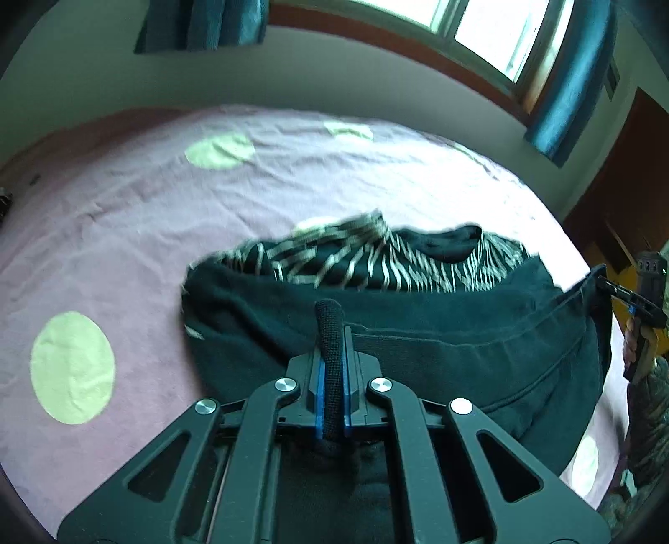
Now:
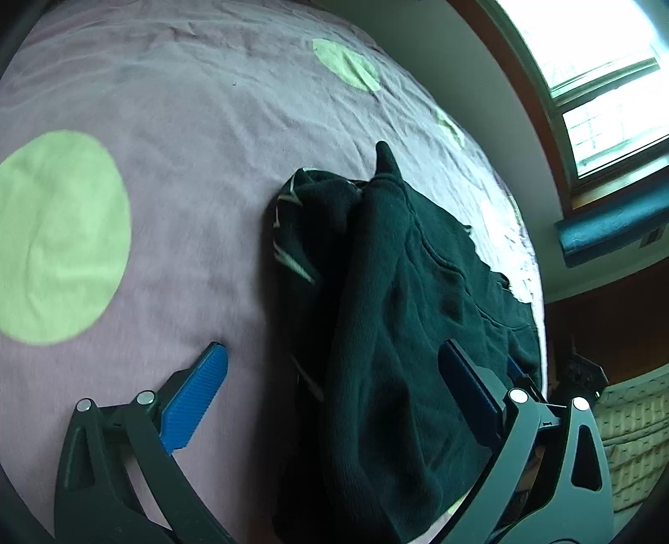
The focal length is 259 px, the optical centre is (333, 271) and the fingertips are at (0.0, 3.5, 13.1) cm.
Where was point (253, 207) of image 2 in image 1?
[171, 309]
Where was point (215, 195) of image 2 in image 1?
[149, 312]
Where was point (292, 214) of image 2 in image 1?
[186, 301]
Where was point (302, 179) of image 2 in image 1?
[187, 276]
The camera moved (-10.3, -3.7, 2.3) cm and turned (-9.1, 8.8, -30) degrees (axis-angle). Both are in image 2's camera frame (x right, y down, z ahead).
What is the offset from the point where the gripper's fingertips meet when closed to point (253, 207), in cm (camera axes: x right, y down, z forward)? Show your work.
Same point in image 1: (171, 309)
Lens distortion: too large to triangulate
Depth ≈ 12.8 cm
Right of the camera ≈ -4.2 cm
Down from the camera ≈ -3.3 cm
From the fingertips = (right, down, depth) - fingertips = (-4.2, -3.3, 12.8) - (0.0, 3.5, 13.1) = (-4.2, -6.8, -0.3) cm
If I closed now, would that point be between the fingertips? no
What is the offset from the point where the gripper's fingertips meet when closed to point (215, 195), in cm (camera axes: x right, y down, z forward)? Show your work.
Same point in image 1: (149, 312)
Lens distortion: too large to triangulate
Depth ≈ 11.6 cm
Right of the camera ≈ -5.9 cm
Down from the camera ≈ -3.8 cm
From the fingertips = (right, down, depth) - fingertips = (-5.9, -3.8, 11.6) - (0.0, 3.5, 13.1) = (-5.9, -7.3, -1.5) cm
If I closed now, would that point be between the fingertips? no
